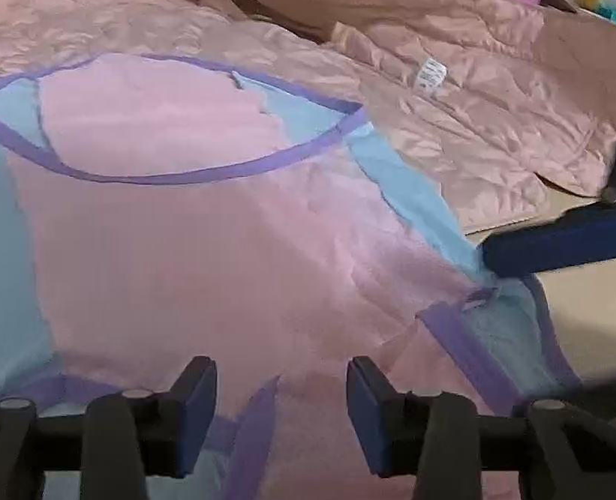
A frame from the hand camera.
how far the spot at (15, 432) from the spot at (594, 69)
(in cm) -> 60.8 cm
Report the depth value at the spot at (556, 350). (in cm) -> 26.9 cm
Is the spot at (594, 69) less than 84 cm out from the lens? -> yes
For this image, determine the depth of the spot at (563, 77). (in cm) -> 55.6 cm
